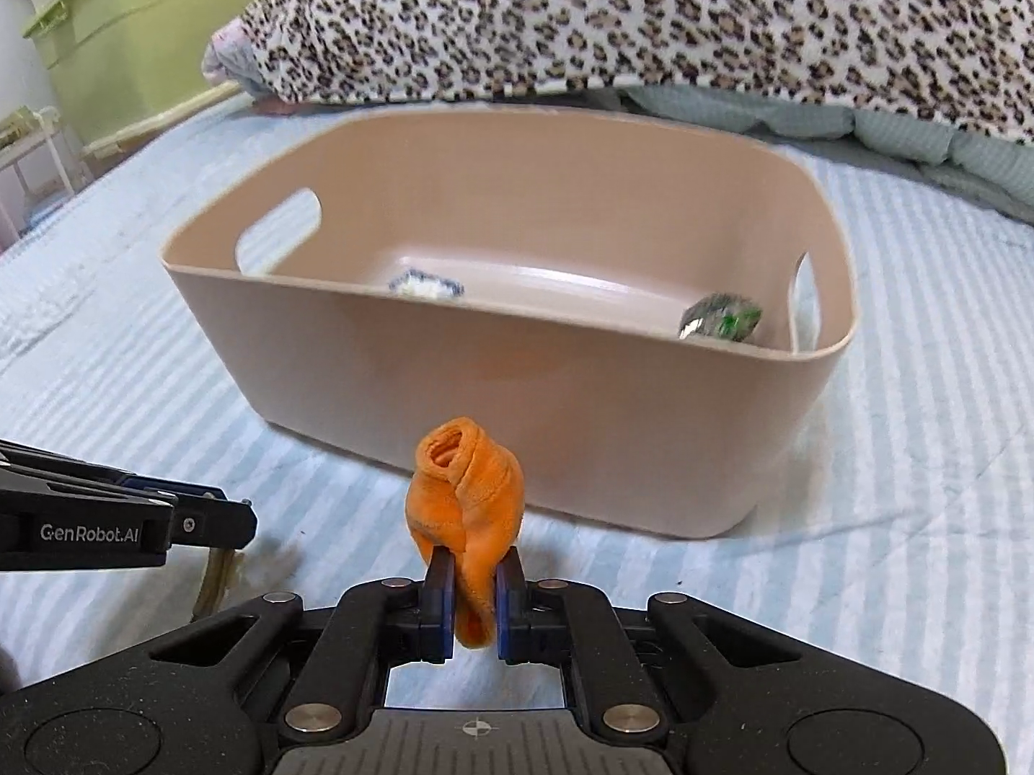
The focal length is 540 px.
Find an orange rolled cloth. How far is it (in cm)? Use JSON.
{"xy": [469, 501], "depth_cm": 12.6}
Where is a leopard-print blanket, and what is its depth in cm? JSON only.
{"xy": [624, 18], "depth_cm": 46.6}
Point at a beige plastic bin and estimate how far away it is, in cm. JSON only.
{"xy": [523, 393], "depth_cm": 17.3}
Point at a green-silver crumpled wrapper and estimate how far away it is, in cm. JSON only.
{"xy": [721, 317], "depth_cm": 24.8}
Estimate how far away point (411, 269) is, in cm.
33.8
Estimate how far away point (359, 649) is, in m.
0.07
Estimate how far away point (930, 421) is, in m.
0.23
